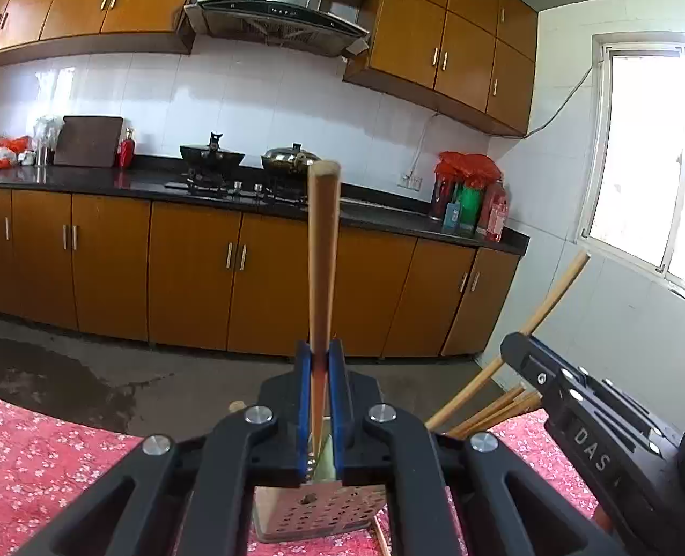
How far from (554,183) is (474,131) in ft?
2.360

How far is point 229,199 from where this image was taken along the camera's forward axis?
1.215 m

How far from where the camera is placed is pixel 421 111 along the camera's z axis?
1.827 m

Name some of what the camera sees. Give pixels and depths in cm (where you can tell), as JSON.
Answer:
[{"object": "wooden chopstick", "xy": [323, 253]}, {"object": "red floral cloth", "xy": [26, 462]}, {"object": "perforated metal utensil holder", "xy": [321, 513], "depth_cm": 24.2}]

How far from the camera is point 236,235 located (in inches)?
49.18

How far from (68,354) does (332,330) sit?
4.209 ft

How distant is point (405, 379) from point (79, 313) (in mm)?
1663

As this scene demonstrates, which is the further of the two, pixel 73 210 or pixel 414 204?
pixel 414 204

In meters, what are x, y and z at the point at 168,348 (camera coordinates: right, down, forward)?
(-0.831, 0.344, 1.401)

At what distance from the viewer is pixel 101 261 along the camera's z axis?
1.104 metres

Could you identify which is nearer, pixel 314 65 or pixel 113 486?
pixel 113 486

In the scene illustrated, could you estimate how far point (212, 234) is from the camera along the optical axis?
47.94 inches

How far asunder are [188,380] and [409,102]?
1.926 meters

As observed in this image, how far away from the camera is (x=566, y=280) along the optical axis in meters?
0.154

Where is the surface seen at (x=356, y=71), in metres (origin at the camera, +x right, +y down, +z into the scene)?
(0.089, -1.050, 1.441)

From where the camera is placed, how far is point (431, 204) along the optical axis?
1.986 meters

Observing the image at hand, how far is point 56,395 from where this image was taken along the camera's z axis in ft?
2.822

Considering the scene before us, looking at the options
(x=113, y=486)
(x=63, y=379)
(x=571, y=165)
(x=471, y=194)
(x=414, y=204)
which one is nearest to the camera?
(x=113, y=486)
